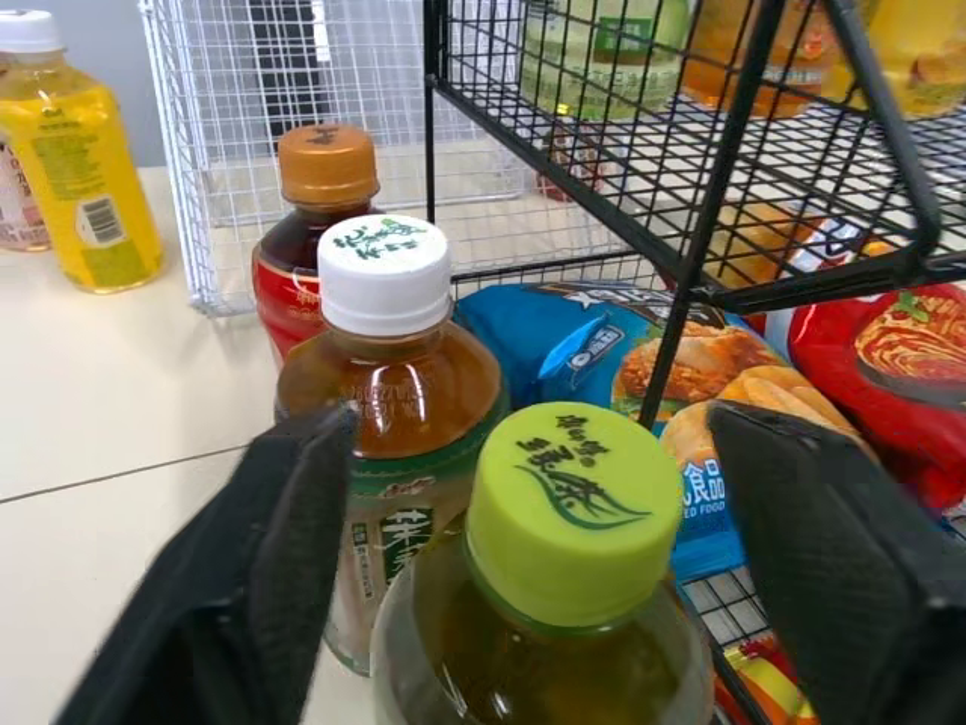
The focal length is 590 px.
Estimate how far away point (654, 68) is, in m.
0.201
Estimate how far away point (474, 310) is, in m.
0.281
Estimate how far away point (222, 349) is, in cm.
35.0
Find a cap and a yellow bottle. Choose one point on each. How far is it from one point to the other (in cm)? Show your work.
Cap: pixel (575, 505), depth ≈ 7.6 cm
Yellow bottle: pixel (62, 129), depth ≈ 32.8 cm
Offset across the image ≈ 29.4 cm
Depth offset = 32.8 - 7.6 = 25.2 cm
Total distance = sqrt(offset across the image^2 + depth offset^2) = sqrt(29.4^2 + 25.2^2) = 38.7 cm
